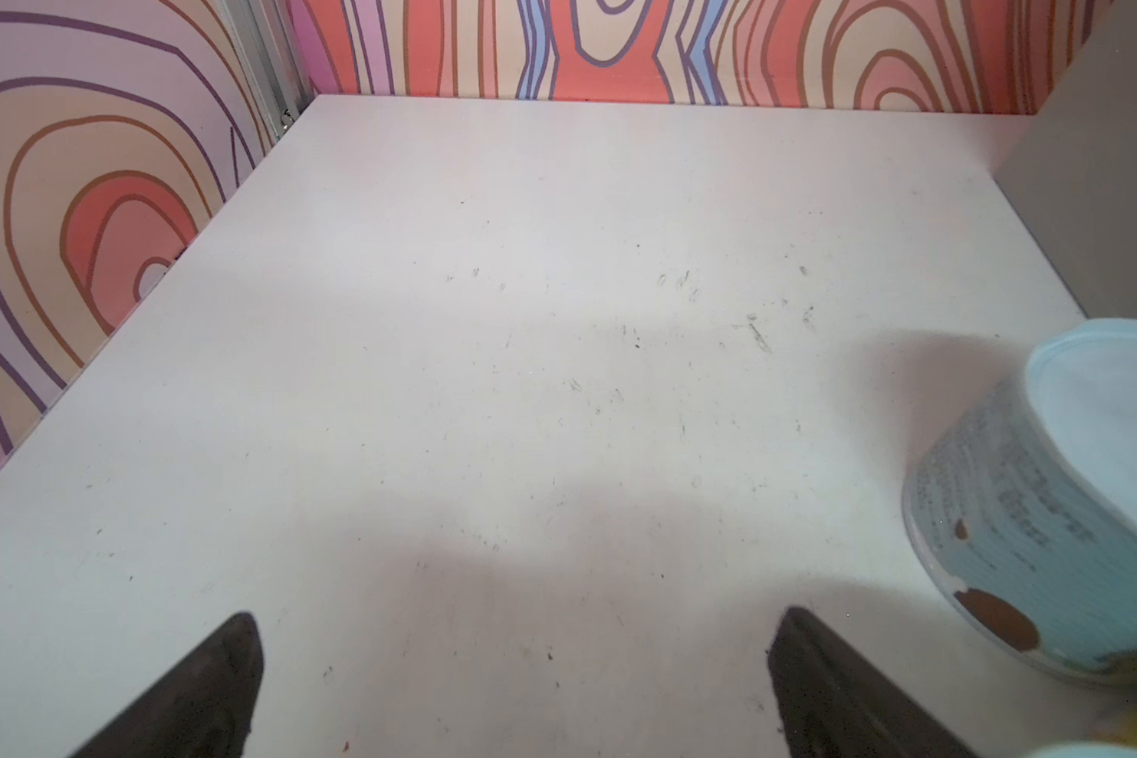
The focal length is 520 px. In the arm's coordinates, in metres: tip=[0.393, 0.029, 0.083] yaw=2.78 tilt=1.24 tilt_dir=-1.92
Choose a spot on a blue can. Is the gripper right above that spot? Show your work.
Blue can: at (1072, 502)
Where the gripper would land: (517, 732)
Error right in the picture ≈ 0.135 m
Error up in the picture ≈ 0.031 m
Picture right, in the arm's axes = (cos(yaw), sin(yaw)) = (cos(2.78), sin(2.78)) = (-0.935, 0.354)
Picture up, in the arm's axes = (-sin(yaw), cos(yaw)) = (-0.354, -0.935)
Move = error right * picture right + error up * picture up = 0.135 * (-0.935, 0.354) + 0.031 * (-0.354, -0.935) = (-0.137, 0.019) m
Goal = tip + move = (0.393, 0.029) + (-0.137, 0.019) = (0.256, 0.048) m
Distance to move = sqrt((-0.137)^2 + 0.019^2) = 0.138 m
Lined up (within 0.02 m)? 0.138 >= 0.02, so no
